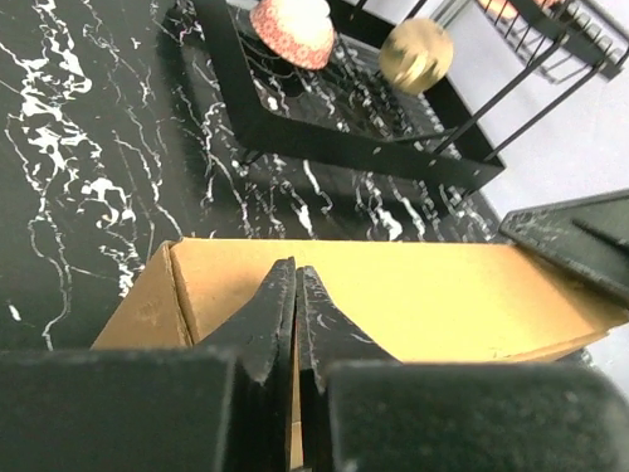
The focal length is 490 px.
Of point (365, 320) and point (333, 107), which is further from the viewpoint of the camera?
point (333, 107)

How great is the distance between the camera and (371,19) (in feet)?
2.358

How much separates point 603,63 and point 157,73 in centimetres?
47.1

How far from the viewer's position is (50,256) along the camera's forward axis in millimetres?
312

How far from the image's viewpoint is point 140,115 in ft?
1.405

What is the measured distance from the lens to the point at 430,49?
26.80 inches

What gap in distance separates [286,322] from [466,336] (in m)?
0.113

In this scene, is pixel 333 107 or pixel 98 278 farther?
pixel 333 107

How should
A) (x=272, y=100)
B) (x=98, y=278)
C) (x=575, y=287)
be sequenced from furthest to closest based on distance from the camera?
1. (x=272, y=100)
2. (x=98, y=278)
3. (x=575, y=287)

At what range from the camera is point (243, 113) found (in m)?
0.442

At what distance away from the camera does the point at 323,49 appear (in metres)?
0.600

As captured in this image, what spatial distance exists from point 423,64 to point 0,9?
1.666ft

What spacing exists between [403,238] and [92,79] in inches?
14.00

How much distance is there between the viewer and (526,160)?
2.494ft

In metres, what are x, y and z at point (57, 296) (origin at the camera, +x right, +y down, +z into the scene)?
(-0.160, 0.037, 0.301)

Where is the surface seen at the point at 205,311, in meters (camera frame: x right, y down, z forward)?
(-0.030, 0.021, 0.136)

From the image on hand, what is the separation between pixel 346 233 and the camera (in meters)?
0.505

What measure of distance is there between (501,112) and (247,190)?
1.691 ft

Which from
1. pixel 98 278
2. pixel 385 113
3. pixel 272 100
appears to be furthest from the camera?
pixel 385 113

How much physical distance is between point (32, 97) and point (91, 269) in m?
0.157

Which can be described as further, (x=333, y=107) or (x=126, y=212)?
(x=333, y=107)

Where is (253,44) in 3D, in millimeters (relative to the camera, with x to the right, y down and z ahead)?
(-77, -240, 604)

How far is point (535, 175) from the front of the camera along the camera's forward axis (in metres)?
0.752
